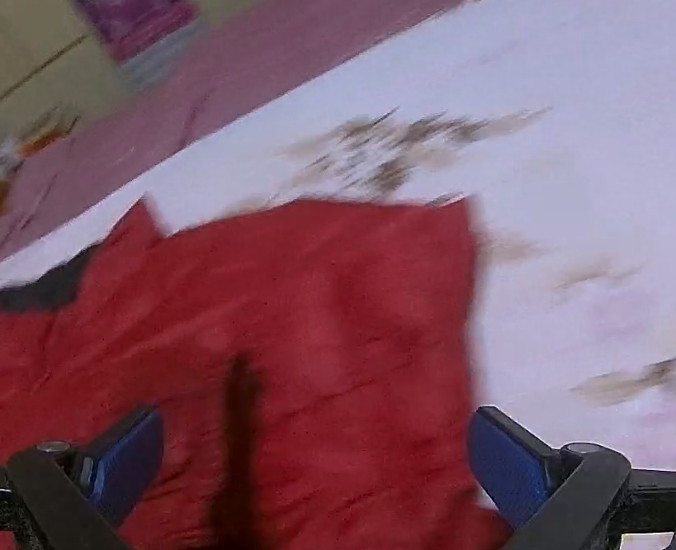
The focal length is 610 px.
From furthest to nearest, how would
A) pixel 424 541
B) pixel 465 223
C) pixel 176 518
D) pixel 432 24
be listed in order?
1. pixel 432 24
2. pixel 465 223
3. pixel 176 518
4. pixel 424 541

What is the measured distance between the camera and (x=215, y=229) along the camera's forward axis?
0.375 meters

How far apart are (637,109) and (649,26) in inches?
3.81

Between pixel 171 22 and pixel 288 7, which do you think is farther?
pixel 171 22

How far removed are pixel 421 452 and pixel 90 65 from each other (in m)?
2.470

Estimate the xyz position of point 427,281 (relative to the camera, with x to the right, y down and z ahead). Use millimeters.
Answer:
(36, 3, 249)

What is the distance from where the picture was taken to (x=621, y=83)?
0.326 m

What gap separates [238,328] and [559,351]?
0.146 meters

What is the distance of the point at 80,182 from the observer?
1.526 metres

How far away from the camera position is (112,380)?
1.004 feet

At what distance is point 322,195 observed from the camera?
15.09 inches

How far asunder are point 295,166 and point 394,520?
28.8 centimetres

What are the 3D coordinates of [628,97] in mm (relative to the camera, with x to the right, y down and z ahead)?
(166, -101, 316)

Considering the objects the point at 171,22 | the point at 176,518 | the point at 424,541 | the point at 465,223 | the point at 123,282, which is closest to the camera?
the point at 424,541

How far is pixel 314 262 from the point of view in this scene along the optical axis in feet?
1.007

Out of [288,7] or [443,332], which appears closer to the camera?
[443,332]

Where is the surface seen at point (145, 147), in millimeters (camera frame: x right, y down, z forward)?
(-457, -304, 1408)

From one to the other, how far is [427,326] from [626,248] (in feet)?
0.323

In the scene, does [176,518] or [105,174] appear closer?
[176,518]

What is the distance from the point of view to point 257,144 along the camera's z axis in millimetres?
478

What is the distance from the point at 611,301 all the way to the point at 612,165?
3.40 inches

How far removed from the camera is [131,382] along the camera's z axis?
0.296 metres

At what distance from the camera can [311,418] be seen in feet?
0.741
